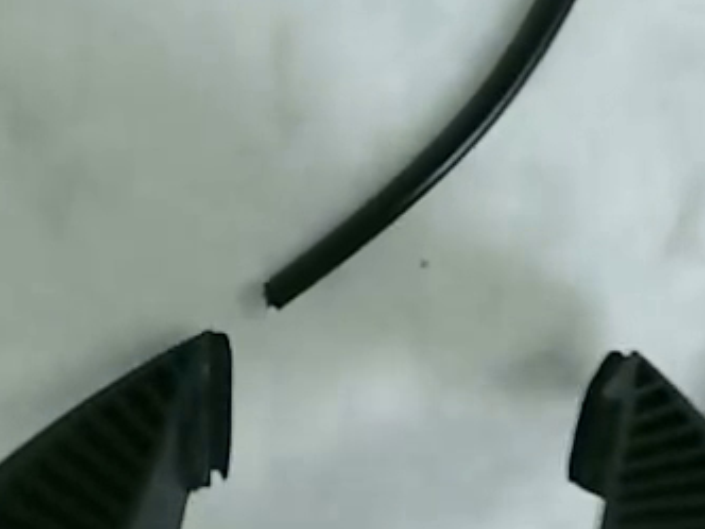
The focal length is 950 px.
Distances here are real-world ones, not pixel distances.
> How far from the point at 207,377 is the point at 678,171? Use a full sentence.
distance from the point at 678,171 to the point at 207,377 is roughly 6.3 cm
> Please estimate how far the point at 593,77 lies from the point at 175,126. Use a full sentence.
The vector from the point at 593,77 to the point at 175,126 has a length of 5.1 cm.
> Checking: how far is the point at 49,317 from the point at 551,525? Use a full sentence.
A string stretched from the point at 49,317 to the point at 551,525 would measure 7.3 cm.
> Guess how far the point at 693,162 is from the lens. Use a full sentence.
Measured from the camera, the point at 693,162 is 12.0 cm away.
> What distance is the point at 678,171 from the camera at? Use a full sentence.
The estimated depth of the point at 678,171 from the camera is 12.0 cm.
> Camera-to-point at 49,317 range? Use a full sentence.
The distance from the camera to the point at 49,317 is 12.3 cm.
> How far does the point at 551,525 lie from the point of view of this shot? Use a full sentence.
The distance between the lens and the point at 551,525 is 13.3 cm.
